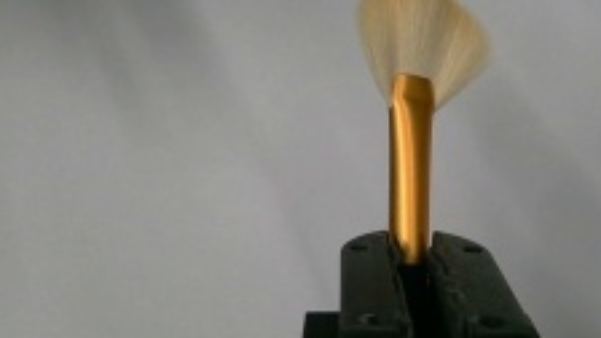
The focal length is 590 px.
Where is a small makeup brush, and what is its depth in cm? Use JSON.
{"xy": [419, 33], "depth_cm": 8.8}
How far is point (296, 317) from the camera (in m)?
0.17
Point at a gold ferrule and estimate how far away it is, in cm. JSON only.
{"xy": [411, 92], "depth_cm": 8.8}
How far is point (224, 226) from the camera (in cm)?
19.1
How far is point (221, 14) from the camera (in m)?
0.23
